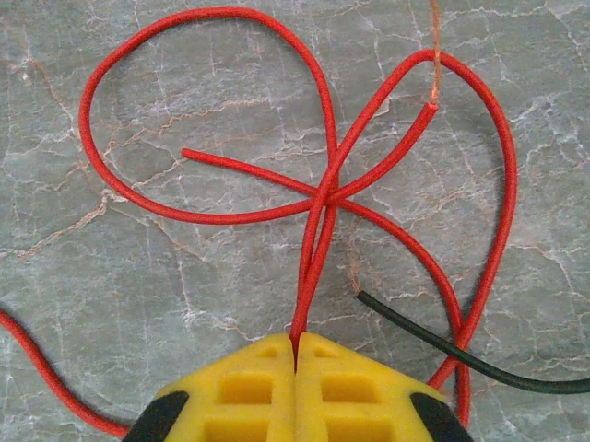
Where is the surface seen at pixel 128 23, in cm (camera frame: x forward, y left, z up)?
(13.5, 6.4, 7.4)

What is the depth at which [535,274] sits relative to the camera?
0.110 meters

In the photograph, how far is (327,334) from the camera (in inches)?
4.62

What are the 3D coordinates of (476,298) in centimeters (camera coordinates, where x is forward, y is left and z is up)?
(11.1, -5.5, -2.5)

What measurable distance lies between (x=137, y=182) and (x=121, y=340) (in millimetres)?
56

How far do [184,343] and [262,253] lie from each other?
41 millimetres

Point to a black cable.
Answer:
[442, 345]

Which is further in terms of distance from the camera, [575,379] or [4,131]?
[4,131]

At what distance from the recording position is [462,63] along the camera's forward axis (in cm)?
11.8

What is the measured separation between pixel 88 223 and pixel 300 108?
0.088m

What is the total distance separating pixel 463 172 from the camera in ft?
0.377

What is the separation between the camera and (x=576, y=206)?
110 millimetres

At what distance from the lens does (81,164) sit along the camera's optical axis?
13.4 centimetres

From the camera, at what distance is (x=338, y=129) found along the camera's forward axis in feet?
0.399

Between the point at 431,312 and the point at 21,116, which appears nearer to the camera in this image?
the point at 431,312

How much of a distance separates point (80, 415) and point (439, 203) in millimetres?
142

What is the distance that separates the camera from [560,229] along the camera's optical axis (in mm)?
110
